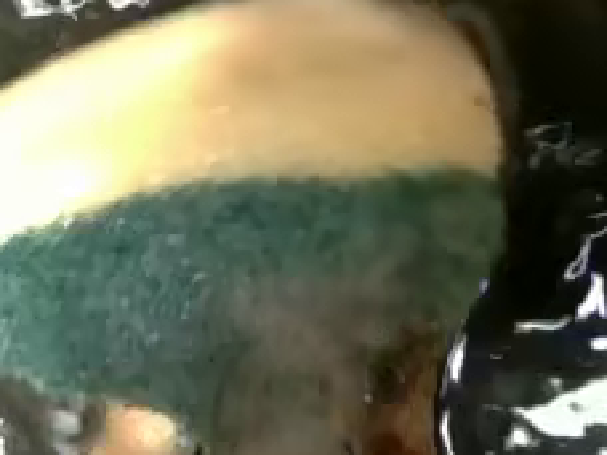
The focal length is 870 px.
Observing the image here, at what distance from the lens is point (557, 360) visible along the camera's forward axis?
0.335ft

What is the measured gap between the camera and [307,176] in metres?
0.084

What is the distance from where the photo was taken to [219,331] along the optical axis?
87 millimetres

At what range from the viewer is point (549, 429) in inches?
4.14

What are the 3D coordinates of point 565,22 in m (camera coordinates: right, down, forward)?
(0.026, -0.020, 0.085)

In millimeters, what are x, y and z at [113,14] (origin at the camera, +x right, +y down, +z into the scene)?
(-21, -24, 95)

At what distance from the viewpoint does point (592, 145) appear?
0.090 meters

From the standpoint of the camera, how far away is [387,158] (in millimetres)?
85

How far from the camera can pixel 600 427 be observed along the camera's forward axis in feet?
0.338

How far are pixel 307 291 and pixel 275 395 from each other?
0.037 ft

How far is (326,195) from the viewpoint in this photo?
8.4 cm

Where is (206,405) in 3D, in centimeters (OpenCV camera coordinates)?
(-1.0, 1.8, 8.9)

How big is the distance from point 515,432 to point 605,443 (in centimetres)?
1.0

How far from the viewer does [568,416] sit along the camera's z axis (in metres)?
0.104
